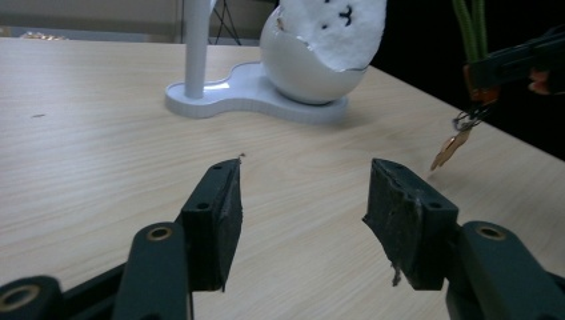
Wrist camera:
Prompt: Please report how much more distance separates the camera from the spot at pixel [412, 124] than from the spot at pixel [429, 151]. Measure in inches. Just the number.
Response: 2.4

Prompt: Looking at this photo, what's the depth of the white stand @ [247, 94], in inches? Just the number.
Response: 13.5

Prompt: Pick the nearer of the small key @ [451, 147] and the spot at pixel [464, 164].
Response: small key @ [451, 147]

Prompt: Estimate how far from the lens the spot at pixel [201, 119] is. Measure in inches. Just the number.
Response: 11.8

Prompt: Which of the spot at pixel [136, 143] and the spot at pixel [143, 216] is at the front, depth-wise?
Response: spot at pixel [143, 216]

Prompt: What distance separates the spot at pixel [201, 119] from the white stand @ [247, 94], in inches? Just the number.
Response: 2.7

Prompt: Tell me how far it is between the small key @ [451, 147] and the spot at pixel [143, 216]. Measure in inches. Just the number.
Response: 11.2

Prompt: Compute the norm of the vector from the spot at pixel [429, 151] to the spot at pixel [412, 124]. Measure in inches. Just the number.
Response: 2.9

